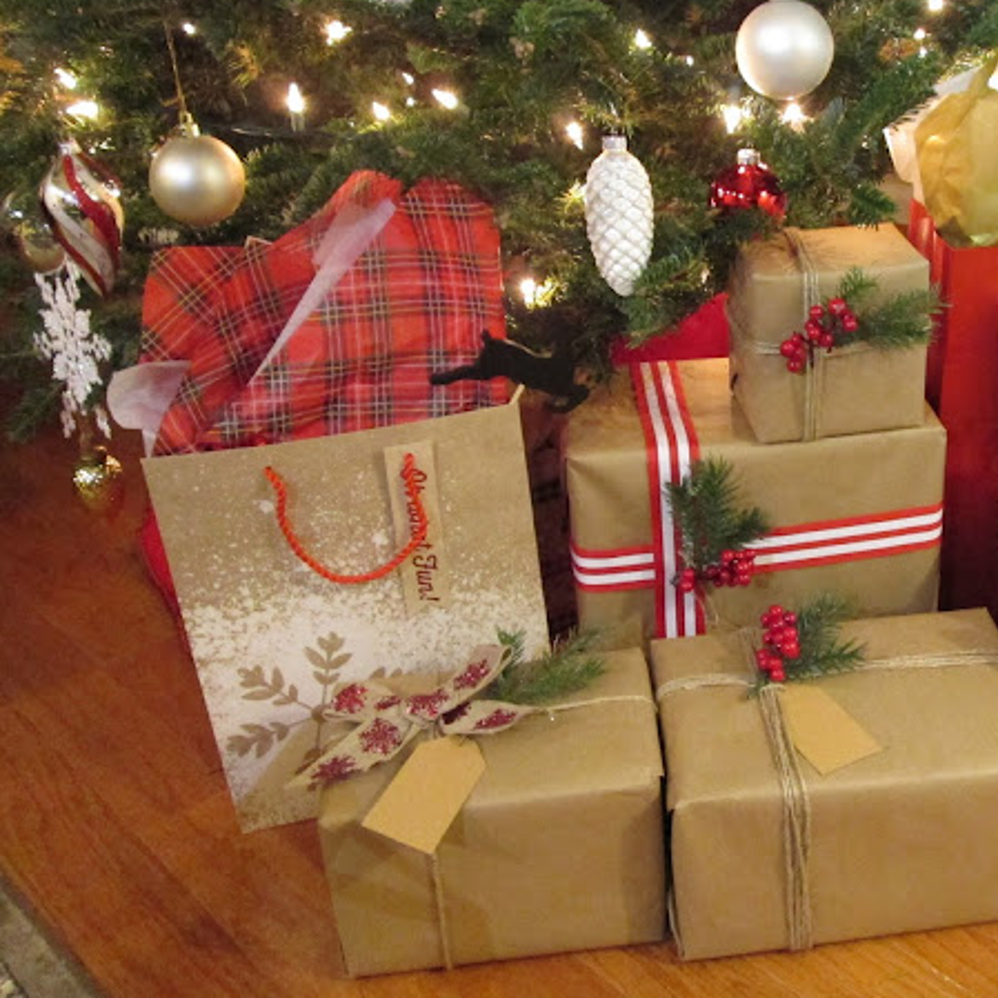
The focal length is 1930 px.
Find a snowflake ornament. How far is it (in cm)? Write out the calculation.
Pixel: (72, 347)
Edge pixels: (65, 263), (105, 434)
Span in pixels = √((105 - 65)² + (434 - 263)²) = 176 px
True span ≈ 16.5 cm
Distance from the camera = focal length · true span / span in pixels = 1930 · 16.5 / 176 = 180.9 cm
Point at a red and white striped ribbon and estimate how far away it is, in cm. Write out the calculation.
Pixel: (770, 550)
Edge pixels: (574, 545), (934, 545)
Span in pixels = 934 - 574 = 360 px
True span ≈ 33.2 cm
Distance from the camera = focal length · true span / span in pixels = 1930 · 33.2 / 360 = 178.0 cm
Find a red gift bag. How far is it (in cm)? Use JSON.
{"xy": [985, 358], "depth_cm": 179.6}
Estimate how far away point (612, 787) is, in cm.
156.5
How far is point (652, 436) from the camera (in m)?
1.744
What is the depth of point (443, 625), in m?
1.714
